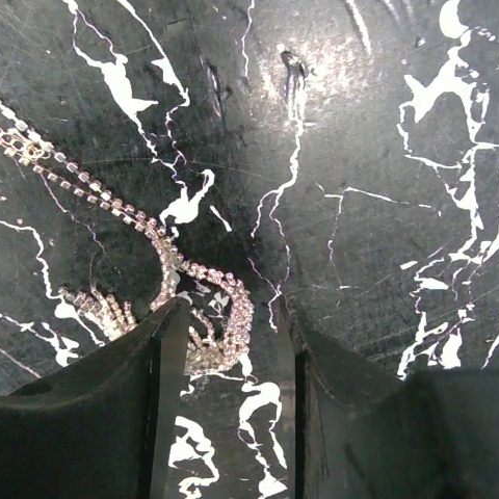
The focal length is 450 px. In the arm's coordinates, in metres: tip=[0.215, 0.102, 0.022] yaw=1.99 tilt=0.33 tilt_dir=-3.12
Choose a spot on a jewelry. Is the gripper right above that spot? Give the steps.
Jewelry: at (214, 352)
Where the gripper would land: (226, 286)
Error right in the image ≈ -0.005 m
Error up in the image ≈ -0.033 m
Image right, in the arm's axes = (cos(yaw), sin(yaw)) = (cos(1.99), sin(1.99)) = (-0.407, 0.913)
Image up, in the arm's axes = (-sin(yaw), cos(yaw)) = (-0.913, -0.407)
Move = error right × image right + error up × image up = -0.005 × (-0.407, 0.913) + (-0.033) × (-0.913, -0.407) = (0.032, 0.009) m
Target = tip + move = (0.215, 0.102) + (0.032, 0.009) = (0.247, 0.111) m
Length of the move = √(0.032² + 0.009²) = 0.033 m
Lined up (within 0.02 m)? 0.033 ≥ 0.02, so no
